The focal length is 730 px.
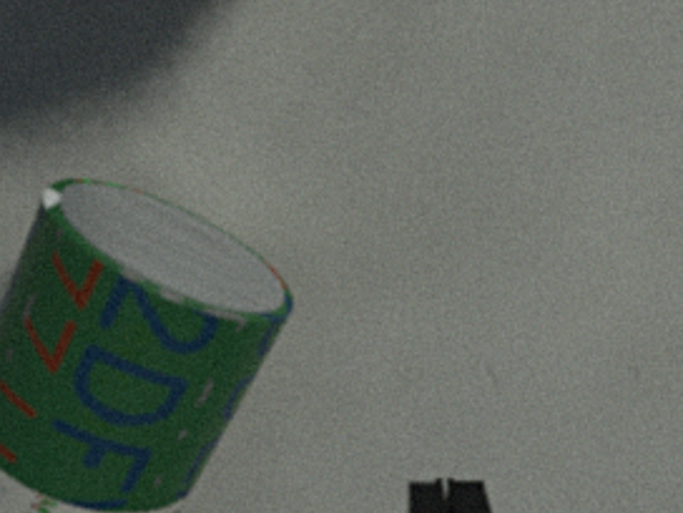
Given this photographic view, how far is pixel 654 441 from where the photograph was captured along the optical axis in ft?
0.394

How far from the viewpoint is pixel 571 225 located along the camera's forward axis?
4.34 inches

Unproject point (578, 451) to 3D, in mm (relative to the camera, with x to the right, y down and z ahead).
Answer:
(41, 33, 121)

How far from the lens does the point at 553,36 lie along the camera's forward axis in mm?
104

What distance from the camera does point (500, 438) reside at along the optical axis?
12.0 centimetres

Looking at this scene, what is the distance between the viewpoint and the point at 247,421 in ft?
0.391

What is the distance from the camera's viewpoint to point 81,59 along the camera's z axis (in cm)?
10.5

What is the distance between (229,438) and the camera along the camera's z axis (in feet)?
0.394

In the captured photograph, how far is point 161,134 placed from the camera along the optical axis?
0.107 meters

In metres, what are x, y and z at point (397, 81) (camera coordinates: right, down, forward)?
(0.008, -0.023, 0.105)
